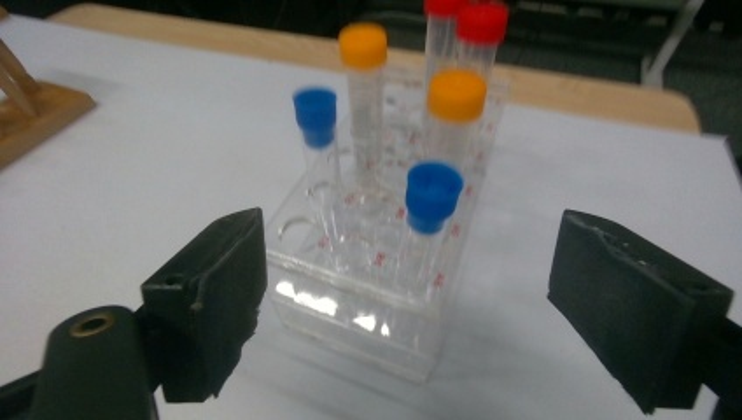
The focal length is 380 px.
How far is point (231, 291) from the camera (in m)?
0.073
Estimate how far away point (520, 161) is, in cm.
28.3
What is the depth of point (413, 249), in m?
0.153
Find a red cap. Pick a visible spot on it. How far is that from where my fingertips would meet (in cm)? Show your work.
Where the fingertips would meet: pixel (400, 238), depth ≈ 11.2 cm
Red cap: pixel (483, 32), depth ≈ 15.8 cm
Ahead = object depth − fingertip depth = 15.8 − 11.2 = 4.6 cm
Right of the fingertips ≈ 3.9 cm
Down from the fingertips ≈ -8.3 cm
Distance = √(ahead² + right² + down²) = √(4.6² + 3.9² + (-8.3)²) = 10.3 cm
